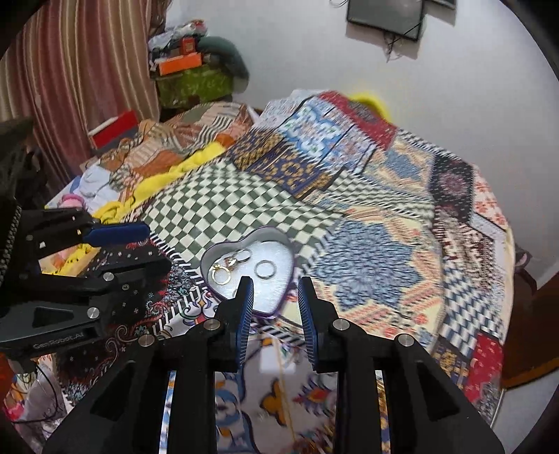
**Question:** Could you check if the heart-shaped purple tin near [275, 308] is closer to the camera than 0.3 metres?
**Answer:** Yes.

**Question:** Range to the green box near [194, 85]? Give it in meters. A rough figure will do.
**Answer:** 1.13 metres.

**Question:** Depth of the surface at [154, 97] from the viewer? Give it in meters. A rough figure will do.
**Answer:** 1.27 metres.

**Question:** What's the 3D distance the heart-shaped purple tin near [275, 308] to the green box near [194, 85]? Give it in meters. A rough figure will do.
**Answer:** 1.50 metres.

